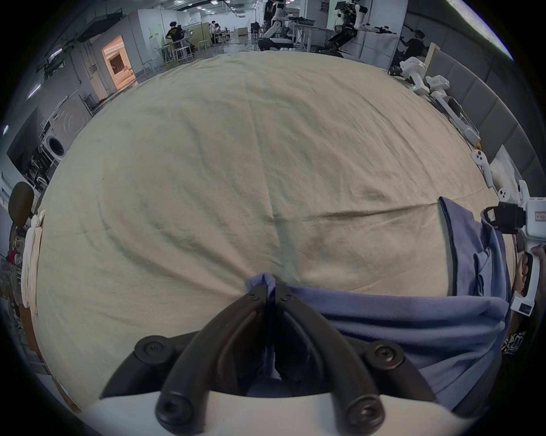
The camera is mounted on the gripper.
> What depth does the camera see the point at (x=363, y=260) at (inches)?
About 4.4 inches.
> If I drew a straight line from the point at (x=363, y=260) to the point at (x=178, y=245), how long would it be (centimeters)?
About 13.8 centimeters.
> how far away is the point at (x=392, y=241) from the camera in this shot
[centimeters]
About 11.9 centimeters.
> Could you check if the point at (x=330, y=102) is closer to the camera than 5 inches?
Nope.
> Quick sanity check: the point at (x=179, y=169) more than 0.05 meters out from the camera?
Yep.
